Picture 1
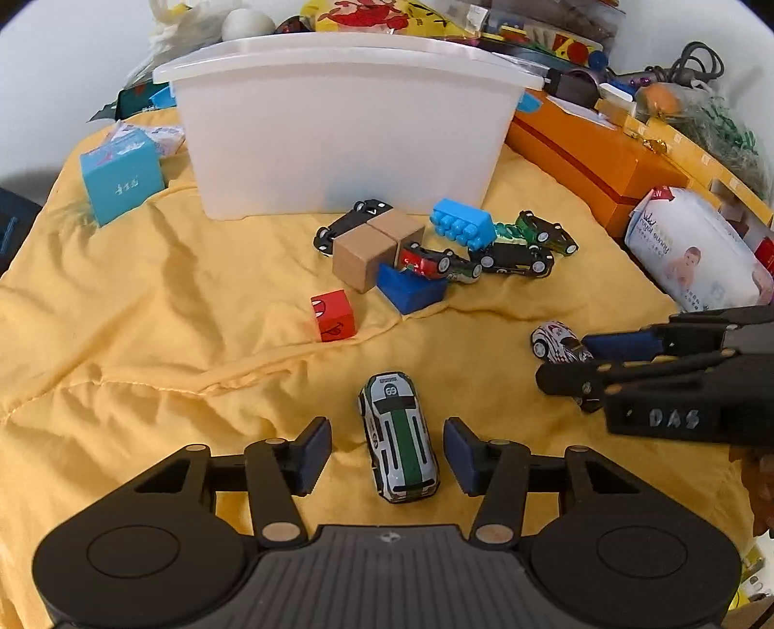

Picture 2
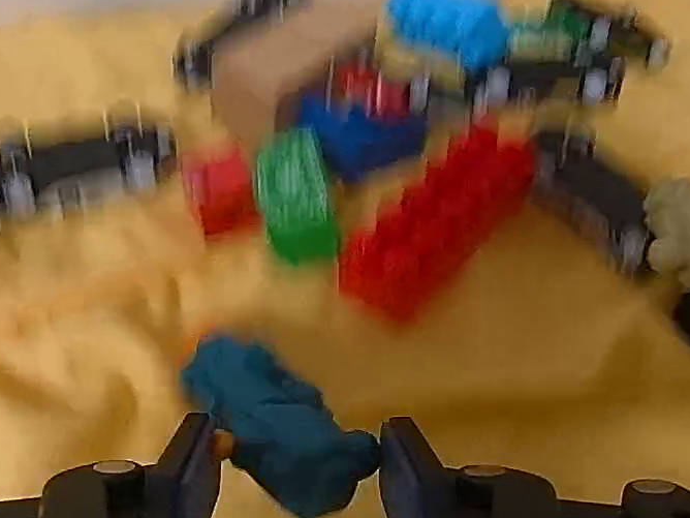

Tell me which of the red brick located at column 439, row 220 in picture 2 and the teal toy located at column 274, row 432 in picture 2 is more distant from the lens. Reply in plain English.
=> The farther one is the red brick.
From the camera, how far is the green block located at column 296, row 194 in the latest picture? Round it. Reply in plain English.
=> The green block located at column 296, row 194 in the latest picture sits about 8 in away.
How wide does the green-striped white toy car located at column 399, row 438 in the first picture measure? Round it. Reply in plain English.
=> Approximately 1 in.
